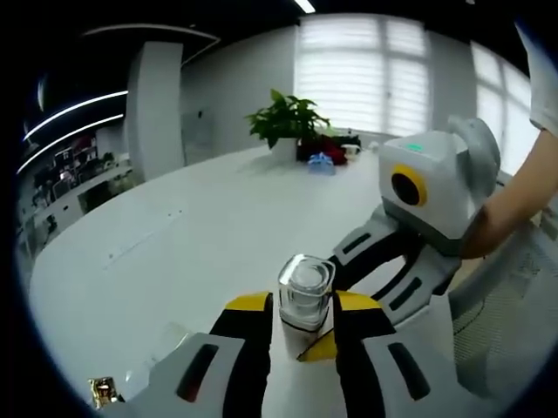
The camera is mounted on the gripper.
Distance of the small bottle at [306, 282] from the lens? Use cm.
Approximately 9.8 centimeters.
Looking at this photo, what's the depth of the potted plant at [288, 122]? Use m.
0.738 meters.
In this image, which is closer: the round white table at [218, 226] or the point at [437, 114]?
It's the round white table at [218, 226].
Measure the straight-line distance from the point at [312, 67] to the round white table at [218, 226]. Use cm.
That's roughly 232.0 centimeters.
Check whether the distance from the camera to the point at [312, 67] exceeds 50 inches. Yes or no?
yes
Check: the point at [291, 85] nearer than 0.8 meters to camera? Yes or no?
no
